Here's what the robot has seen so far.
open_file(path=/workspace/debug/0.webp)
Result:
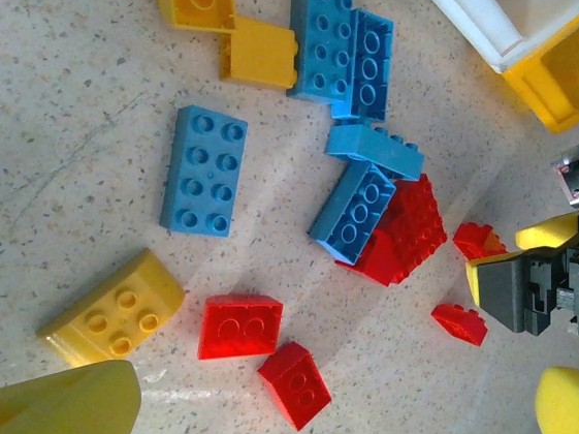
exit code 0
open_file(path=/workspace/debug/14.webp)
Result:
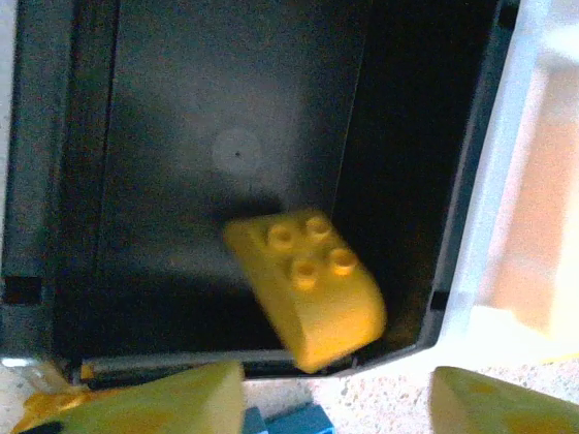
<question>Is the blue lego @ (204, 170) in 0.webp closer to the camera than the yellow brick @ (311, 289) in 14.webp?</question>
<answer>No.</answer>
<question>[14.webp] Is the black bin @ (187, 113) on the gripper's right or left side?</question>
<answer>Left.</answer>
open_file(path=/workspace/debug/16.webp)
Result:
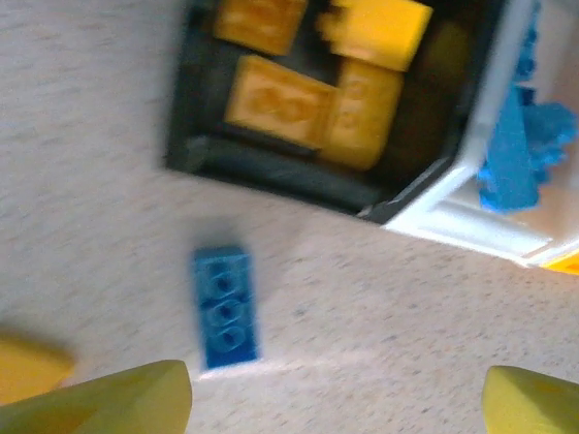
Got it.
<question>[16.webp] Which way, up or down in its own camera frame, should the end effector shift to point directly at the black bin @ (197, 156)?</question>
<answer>Up.</answer>
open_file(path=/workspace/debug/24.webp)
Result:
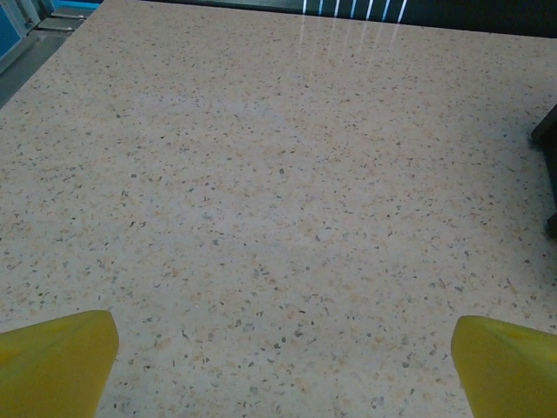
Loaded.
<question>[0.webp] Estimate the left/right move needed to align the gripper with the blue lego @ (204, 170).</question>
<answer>2.7 inches to the left.</answer>
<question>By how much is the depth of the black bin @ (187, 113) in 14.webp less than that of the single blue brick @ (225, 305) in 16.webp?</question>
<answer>2.3 inches.</answer>
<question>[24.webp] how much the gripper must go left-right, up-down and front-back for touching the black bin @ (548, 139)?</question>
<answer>8.0 inches to the right, 0.1 inches up, 7.5 inches forward.</answer>
